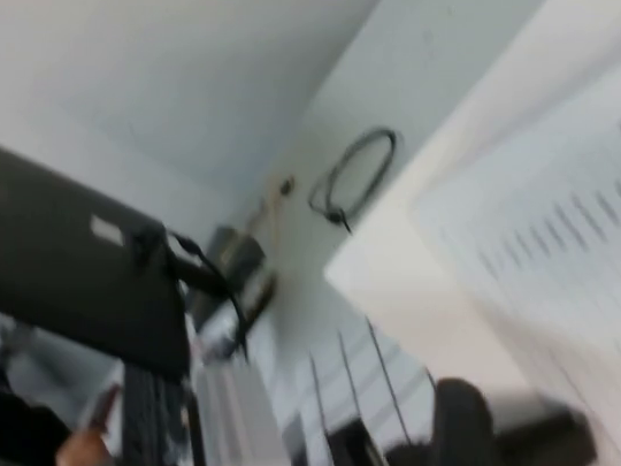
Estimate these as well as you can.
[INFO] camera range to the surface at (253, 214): 121.8 centimeters
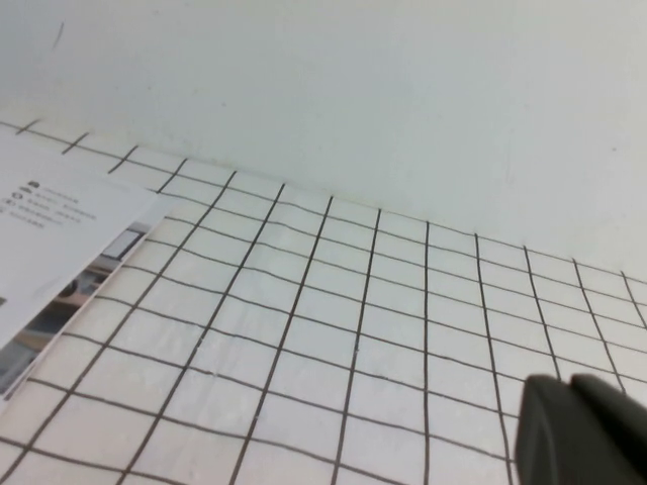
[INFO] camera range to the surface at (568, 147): 50.5 centimeters
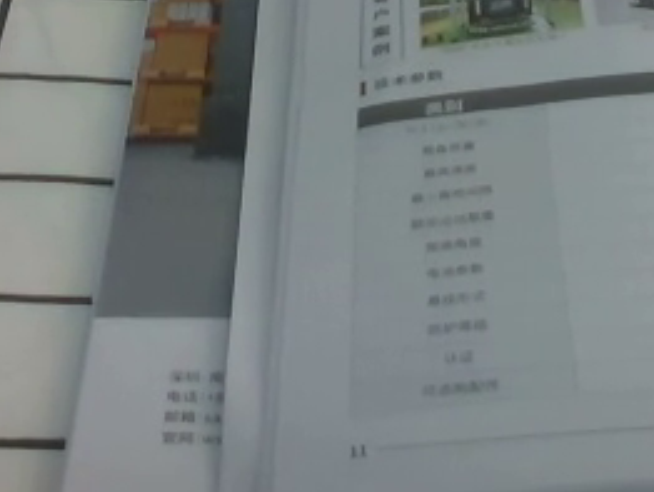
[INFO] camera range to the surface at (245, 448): 30.9 centimeters
